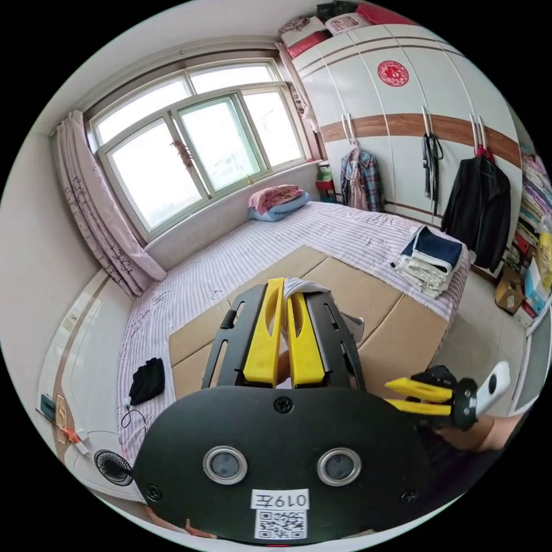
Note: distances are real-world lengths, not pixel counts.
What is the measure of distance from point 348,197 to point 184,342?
11.382ft

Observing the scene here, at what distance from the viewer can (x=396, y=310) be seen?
861mm

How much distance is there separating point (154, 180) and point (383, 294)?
12.570 ft

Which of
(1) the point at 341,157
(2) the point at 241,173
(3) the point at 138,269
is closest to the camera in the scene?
(3) the point at 138,269

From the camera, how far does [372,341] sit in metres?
0.793

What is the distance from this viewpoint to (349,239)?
1.604 meters

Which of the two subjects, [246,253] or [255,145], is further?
[255,145]

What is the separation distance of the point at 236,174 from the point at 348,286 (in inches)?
127.08

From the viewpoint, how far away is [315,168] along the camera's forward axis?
10.732ft

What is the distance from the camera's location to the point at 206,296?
1.691 metres

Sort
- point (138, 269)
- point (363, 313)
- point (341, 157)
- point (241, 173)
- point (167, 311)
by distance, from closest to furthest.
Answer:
point (363, 313) → point (167, 311) → point (138, 269) → point (341, 157) → point (241, 173)

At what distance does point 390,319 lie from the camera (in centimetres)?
83.8

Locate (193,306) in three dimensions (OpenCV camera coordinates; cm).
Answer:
(-93.7, 29.0, 164.1)

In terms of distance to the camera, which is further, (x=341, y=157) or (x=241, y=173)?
(x=241, y=173)

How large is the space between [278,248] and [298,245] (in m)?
0.247

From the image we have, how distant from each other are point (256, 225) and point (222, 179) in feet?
4.471

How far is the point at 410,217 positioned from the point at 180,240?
413.6 cm

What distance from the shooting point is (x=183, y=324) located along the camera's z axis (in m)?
1.462

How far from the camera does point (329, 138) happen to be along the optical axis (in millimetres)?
2455

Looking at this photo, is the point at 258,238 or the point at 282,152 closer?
the point at 258,238

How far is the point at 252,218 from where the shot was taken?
2.973 m

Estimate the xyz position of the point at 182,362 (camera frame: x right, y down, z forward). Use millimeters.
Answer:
(-788, 681, 1097)

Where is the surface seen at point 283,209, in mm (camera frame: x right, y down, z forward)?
(86, -1152, 2511)
